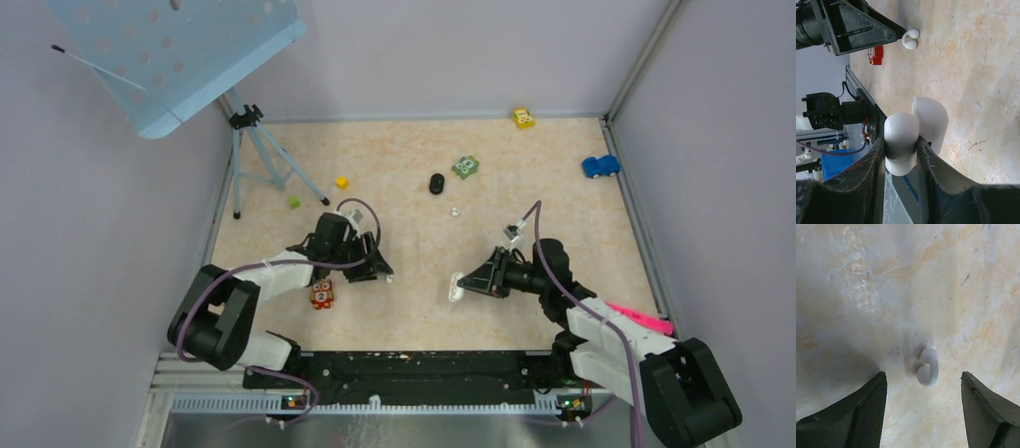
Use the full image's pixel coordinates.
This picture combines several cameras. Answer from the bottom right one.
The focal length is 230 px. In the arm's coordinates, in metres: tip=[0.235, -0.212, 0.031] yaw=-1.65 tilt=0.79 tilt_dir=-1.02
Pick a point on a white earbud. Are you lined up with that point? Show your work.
White earbud: pixel (928, 367)
Where the gripper would land if lowered vertically: (907, 365)
Offset right in the picture ≈ 0.015 m
Offset up in the picture ≈ -0.004 m
Picture right, in the arm's axes = (cos(yaw), sin(yaw)) = (cos(-1.65), sin(-1.65)) = (-0.079, -0.997)
Picture up, in the arm's axes = (-sin(yaw), cos(yaw)) = (0.997, -0.079)
Move = offset right × picture right + offset up × picture up = 0.015 × (-0.079, -0.997) + (-0.004) × (0.997, -0.079) = (-0.005, -0.015) m
New position = tip + move = (0.235, -0.212) + (-0.005, -0.015) = (0.230, -0.227) m
Distance to move = √((-0.005)² + (-0.015)²) = 0.016 m
Lined up (within 0.02 m)? 0.016 < 0.02, so yes
